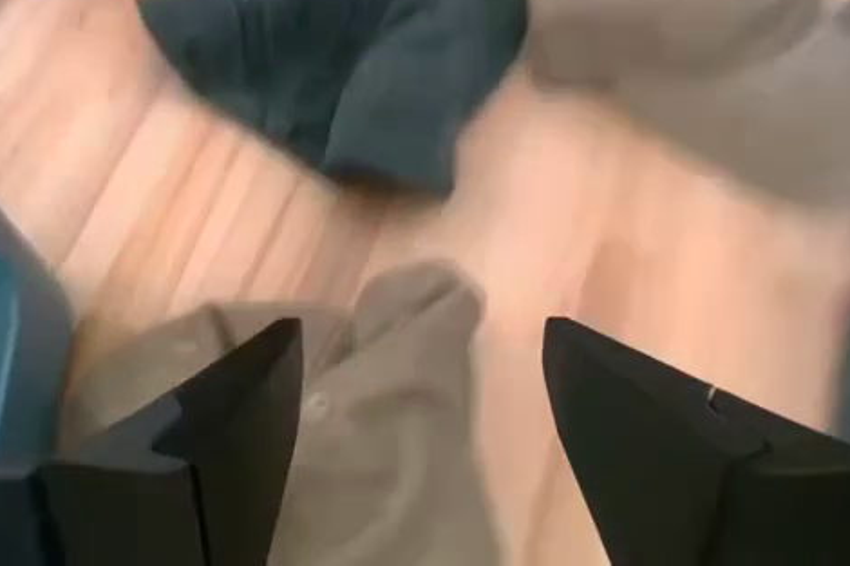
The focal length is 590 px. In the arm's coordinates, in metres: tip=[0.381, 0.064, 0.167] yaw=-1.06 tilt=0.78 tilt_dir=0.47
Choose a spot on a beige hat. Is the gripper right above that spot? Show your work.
Beige hat: at (382, 505)
Going straight down, the gripper lands at: (389, 428)
Offset right in the picture ≈ -0.003 m
Offset up in the picture ≈ -0.026 m
Picture right, in the arm's axes = (cos(yaw), sin(yaw)) = (cos(-1.06), sin(-1.06)) = (0.489, -0.872)
Picture up, in the arm's axes = (-sin(yaw), cos(yaw)) = (0.872, 0.489)
Move = offset right × picture right + offset up × picture up = -0.003 × (0.489, -0.872) + (-0.026) × (0.872, 0.489) = (-0.024, -0.010) m
Goal = tip + move = (0.381, 0.064) + (-0.024, -0.010) = (0.357, 0.054) m
Length of the move = √((-0.024)² + (-0.010)²) = 0.026 m
Lined up (within 0.02 m)? 0.026 ≥ 0.02, so no
